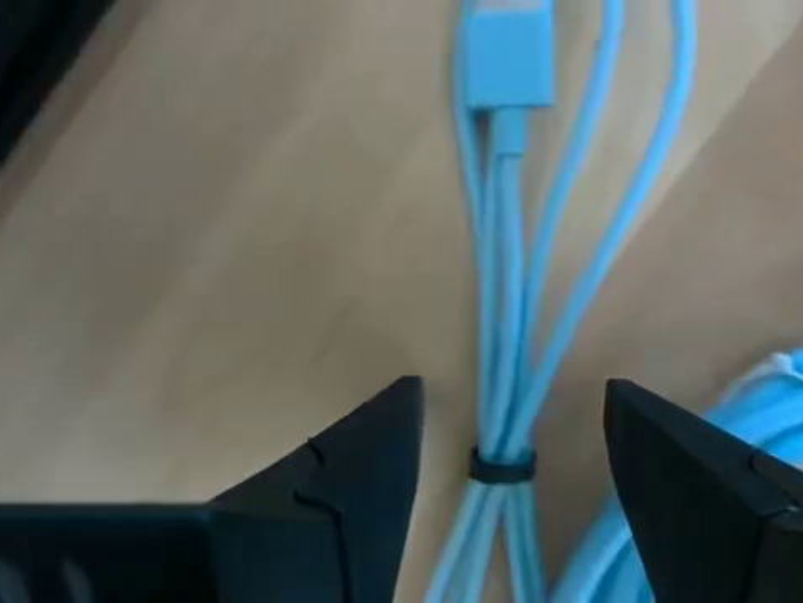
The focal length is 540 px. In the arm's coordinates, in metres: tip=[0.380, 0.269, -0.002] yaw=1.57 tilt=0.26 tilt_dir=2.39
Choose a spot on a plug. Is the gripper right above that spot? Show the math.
Plug: at (506, 62)
Going straight down, the gripper lands at: (512, 401)
Offset right in the picture ≈ -0.004 m
Offset up in the picture ≈ 0.062 m
Picture right, in the arm's axes = (cos(yaw), sin(yaw)) = (cos(1.57), sin(1.57)) = (0.001, 1.000)
Picture up, in the arm's axes = (-sin(yaw), cos(yaw)) = (-1.000, 0.001)
Move = offset right × picture right + offset up × picture up = -0.004 × (0.001, 1.000) + 0.062 × (-1.000, 0.001) = (-0.062, -0.004) m
New position = tip + move = (0.380, 0.269) + (-0.062, -0.004) = (0.318, 0.265) m
Distance to move = √((-0.062)² + (-0.004)²) = 0.062 m
Lined up (within 0.02 m)? 0.062 ≥ 0.02, so no
